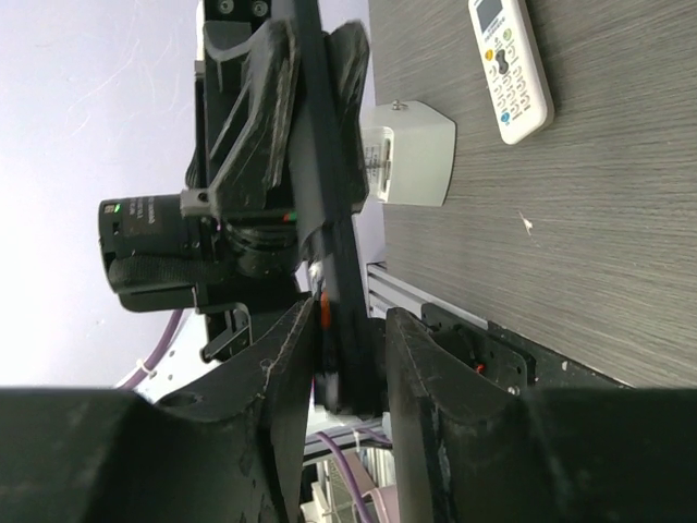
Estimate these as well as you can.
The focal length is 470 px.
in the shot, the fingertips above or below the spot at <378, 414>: above
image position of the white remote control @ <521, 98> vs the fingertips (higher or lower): higher
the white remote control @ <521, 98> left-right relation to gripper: right
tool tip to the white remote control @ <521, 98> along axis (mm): 227
